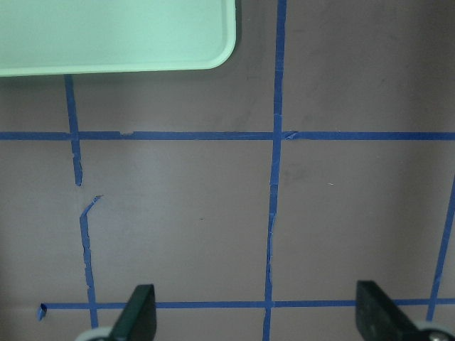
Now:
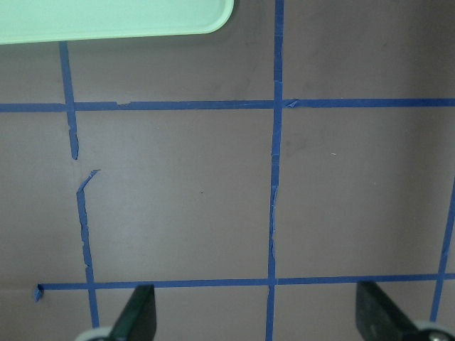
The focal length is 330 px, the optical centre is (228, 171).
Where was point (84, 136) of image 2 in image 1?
[87, 163]
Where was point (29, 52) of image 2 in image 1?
[35, 83]
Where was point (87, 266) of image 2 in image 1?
[88, 287]
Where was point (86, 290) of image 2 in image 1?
[88, 310]
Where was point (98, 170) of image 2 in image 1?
[101, 196]
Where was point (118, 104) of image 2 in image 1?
[121, 133]
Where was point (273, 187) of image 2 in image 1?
[271, 214]
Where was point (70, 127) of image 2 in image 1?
[74, 155]
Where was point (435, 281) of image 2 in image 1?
[427, 306]
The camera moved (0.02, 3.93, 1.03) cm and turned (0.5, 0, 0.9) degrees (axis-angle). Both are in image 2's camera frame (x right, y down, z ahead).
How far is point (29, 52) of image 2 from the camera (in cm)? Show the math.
Same point in image 1: (35, 83)
Lens distortion: small
With the camera's turn undone = (35, 83) rotated by (-0.5, 0, -0.9) degrees = (34, 89)
Shift in y = 89 - 52 = 37 px
Pixels from centre = 89 - 171 = -82 px
Depth = (focal length * move down - pixels from centre * move ahead) / shift = (330 * 3.93 - (-82) * 1.03) / 37 = (1296.9 - (-84.46)) / 37 = 1381.36 / 37 = 37.3 cm
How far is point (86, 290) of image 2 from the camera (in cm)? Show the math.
Same point in image 1: (88, 310)
Lens distortion: small
With the camera's turn undone = (88, 310) rotated by (-0.5, 0, -0.9) degrees = (90, 316)
Shift in y = 316 - 290 = 26 px
Pixels from centre = 316 - 171 = 145 px
Depth = (focal length * move down - pixels from centre * move ahead) / shift = (330 * 3.93 - 145 * 1.03) / 26 = (1296.9 - 149.35) / 26 = 1147.55 / 26 = 44.1 cm
